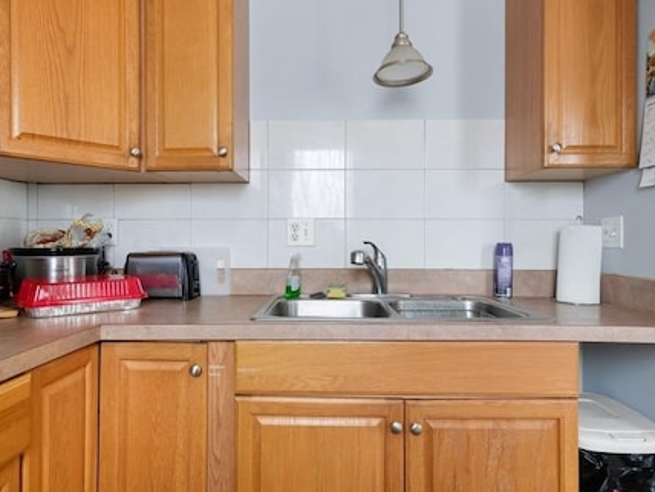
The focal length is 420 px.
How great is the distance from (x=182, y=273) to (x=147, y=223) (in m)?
0.35

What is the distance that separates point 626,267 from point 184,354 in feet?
4.70

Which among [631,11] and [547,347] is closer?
[547,347]

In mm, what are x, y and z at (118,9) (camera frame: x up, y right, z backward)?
(761, -676, -1321)

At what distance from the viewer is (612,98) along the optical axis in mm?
1397

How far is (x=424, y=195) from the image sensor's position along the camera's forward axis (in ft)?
5.71

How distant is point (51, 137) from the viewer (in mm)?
1210

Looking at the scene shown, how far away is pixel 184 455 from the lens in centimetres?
111

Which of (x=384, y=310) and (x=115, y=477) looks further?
(x=384, y=310)

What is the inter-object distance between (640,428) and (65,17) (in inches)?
79.6

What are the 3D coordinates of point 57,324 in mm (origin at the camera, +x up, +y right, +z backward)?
(-206, -717, -1092)

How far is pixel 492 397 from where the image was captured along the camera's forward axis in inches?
44.0

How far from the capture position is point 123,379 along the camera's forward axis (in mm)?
1105

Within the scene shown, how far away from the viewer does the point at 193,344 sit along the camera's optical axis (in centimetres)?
112

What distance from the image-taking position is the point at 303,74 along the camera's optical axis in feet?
5.66

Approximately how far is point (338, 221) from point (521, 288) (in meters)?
0.78

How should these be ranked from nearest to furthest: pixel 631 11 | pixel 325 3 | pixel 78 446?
1. pixel 78 446
2. pixel 631 11
3. pixel 325 3

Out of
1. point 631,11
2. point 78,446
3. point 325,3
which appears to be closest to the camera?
point 78,446

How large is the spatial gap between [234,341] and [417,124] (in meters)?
1.14

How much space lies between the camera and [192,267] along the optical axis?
1586 mm

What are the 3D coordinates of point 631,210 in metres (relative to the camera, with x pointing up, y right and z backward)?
(0.12, 0.99, -1.43)

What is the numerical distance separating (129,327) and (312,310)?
0.68 metres

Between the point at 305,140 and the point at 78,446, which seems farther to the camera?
the point at 305,140
